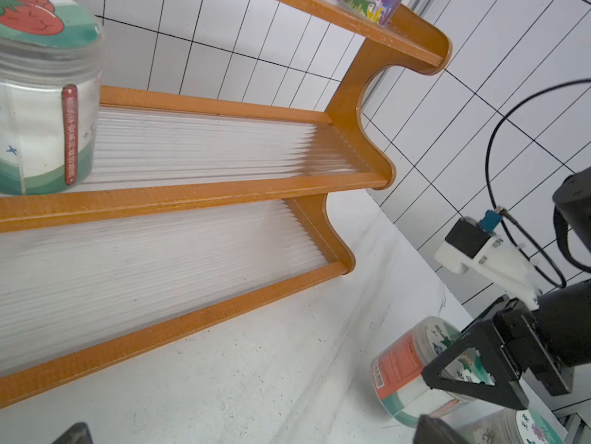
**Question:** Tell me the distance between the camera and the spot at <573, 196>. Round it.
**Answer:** 10 inches

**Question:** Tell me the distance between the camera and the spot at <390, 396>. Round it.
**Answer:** 14 inches

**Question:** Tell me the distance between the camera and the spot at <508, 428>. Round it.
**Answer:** 15 inches

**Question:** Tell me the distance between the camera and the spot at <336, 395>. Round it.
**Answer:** 15 inches

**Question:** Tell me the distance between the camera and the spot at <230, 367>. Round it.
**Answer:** 13 inches

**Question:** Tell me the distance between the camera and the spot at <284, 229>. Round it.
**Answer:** 21 inches

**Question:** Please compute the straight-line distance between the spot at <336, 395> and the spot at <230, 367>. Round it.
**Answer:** 5 inches

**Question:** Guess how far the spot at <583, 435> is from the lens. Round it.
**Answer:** 24 inches

